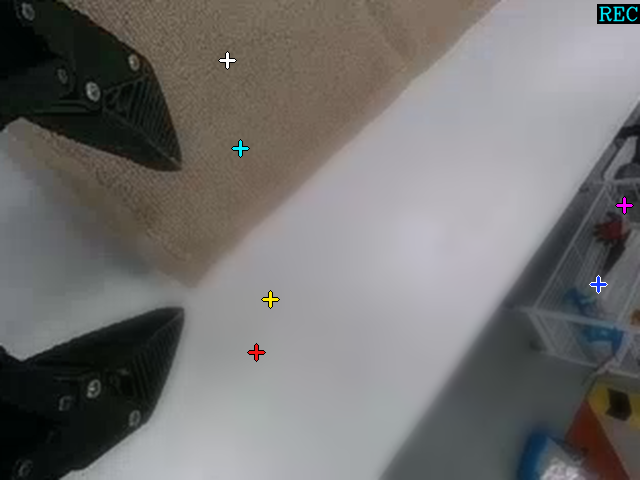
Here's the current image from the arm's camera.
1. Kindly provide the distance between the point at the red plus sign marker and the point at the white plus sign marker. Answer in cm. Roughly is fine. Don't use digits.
Fifteen centimetres.
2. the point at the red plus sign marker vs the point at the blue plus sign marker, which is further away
The point at the blue plus sign marker.
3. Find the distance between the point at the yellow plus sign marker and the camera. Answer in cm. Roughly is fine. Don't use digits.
Twenty-four centimetres.
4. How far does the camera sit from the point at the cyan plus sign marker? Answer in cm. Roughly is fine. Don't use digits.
Twenty-three centimetres.
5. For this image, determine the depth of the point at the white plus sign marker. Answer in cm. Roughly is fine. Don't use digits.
Twenty-three centimetres.
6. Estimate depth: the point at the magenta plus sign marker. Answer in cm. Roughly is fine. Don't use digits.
One hundred eighty-one centimetres.
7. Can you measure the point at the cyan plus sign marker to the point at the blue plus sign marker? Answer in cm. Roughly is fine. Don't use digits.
One hundred eighty-six centimetres.
